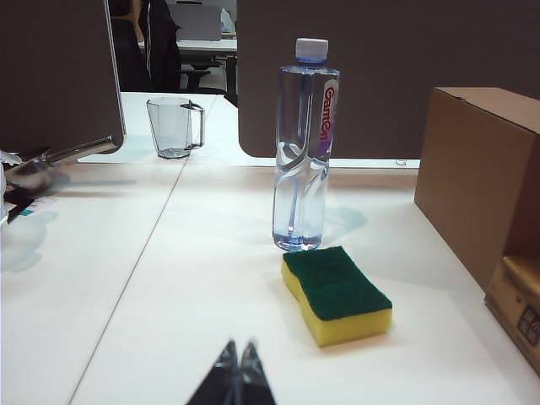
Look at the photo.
(1) What's the range from the camera to the spot at pixel [39, 283]? Round it. Say it as you would aloud.
Solution: thirty-nine centimetres
(2) What's the range from the camera to the spot at pixel [276, 291]? Round it. Say it as you would aloud.
Solution: thirty-nine centimetres
(3) What's the range from the camera to the spot at pixel [263, 330]? Round it. Say it as you would aloud.
Solution: thirty-four centimetres
(4) What's the range from the camera to the spot at pixel [336, 342]? Round it. Say it as you would aloud.
Solution: thirty-three centimetres
